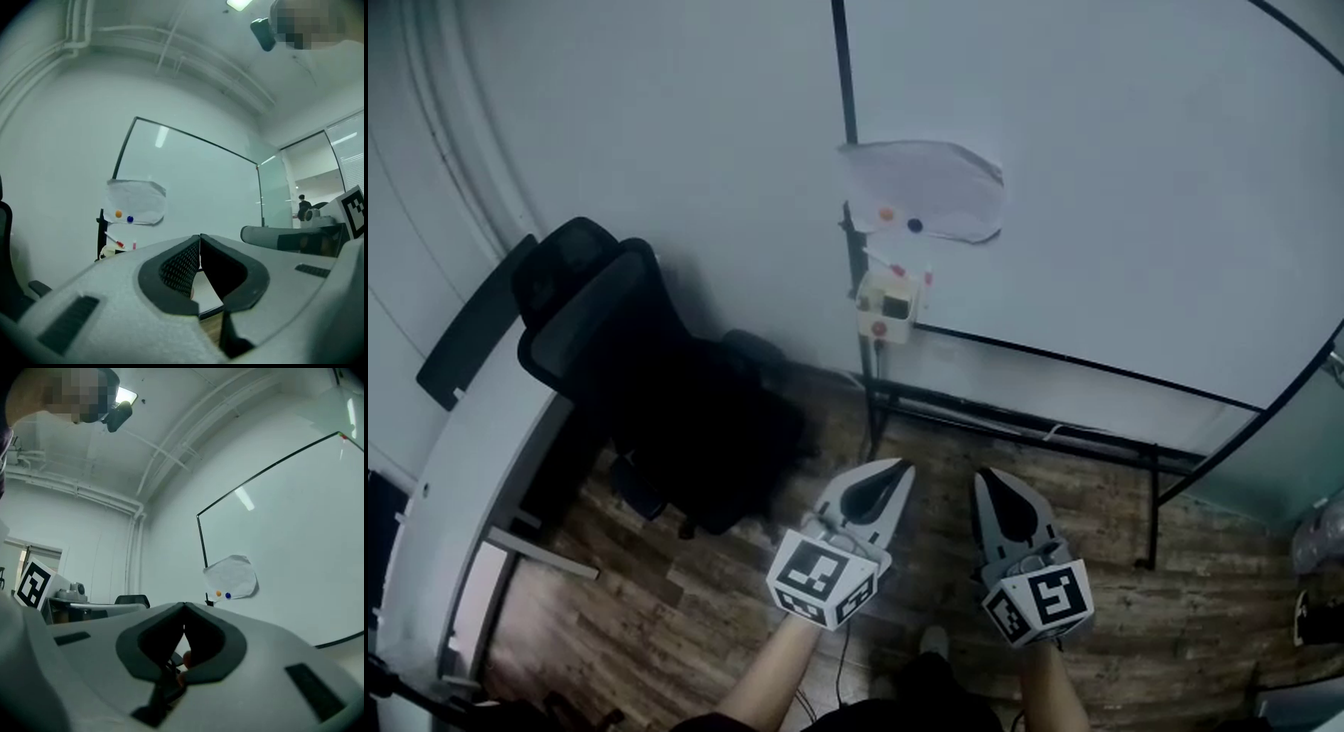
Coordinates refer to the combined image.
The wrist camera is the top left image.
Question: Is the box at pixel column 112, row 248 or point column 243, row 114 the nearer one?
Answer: It looks like the box at pixel column 112, row 248 is nearer.

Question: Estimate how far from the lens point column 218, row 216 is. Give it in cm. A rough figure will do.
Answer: That's 67 cm.

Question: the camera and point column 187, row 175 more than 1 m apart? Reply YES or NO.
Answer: NO

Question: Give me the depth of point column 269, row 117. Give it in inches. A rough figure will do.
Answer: 68 in from the camera.

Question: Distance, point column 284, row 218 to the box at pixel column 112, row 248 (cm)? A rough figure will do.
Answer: Straight line: 186 cm.

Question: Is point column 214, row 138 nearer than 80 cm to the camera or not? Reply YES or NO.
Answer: NO

